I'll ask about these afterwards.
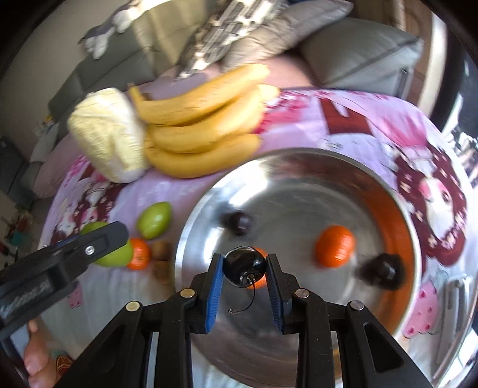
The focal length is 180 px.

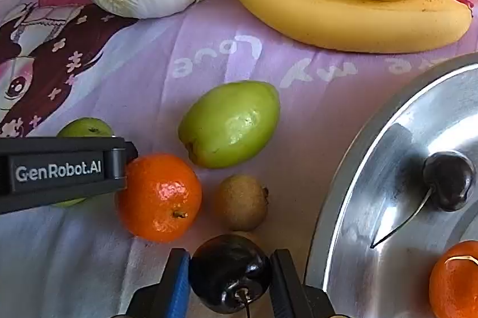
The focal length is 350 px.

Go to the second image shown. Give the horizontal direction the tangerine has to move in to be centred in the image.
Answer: right
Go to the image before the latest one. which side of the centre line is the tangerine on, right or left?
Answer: left
